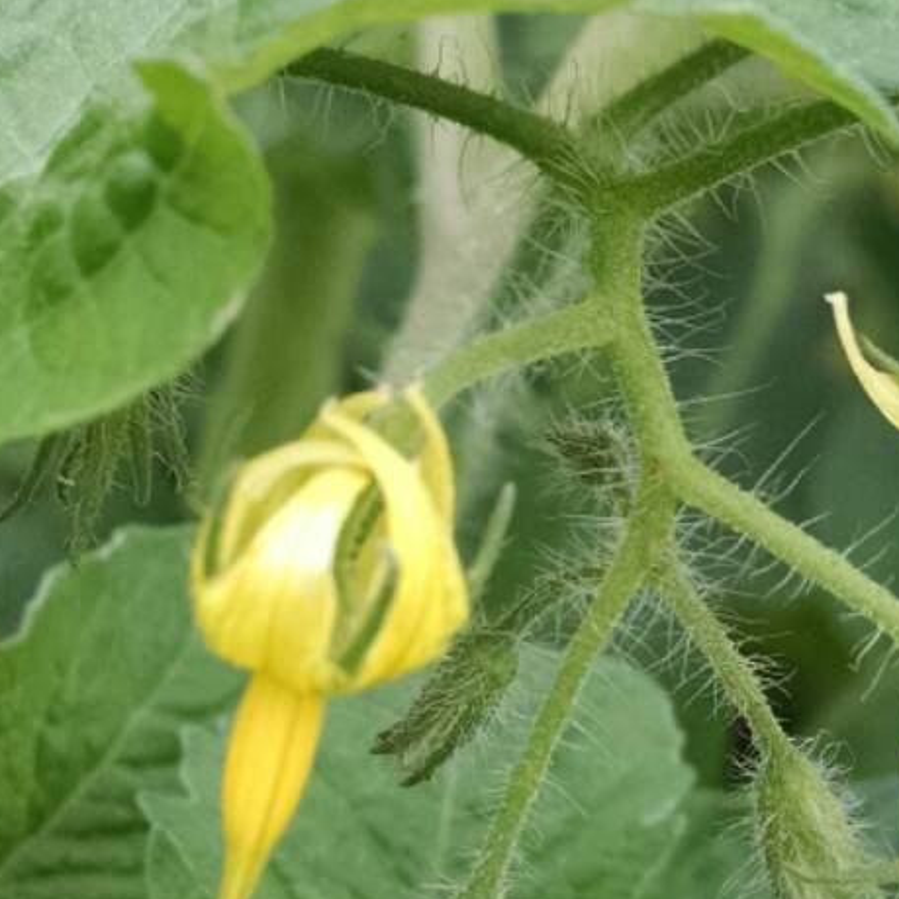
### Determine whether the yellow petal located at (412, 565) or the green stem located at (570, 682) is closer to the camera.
The yellow petal sits closer.

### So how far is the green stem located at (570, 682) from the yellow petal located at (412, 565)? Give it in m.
Around 0.02 meters, point to point.

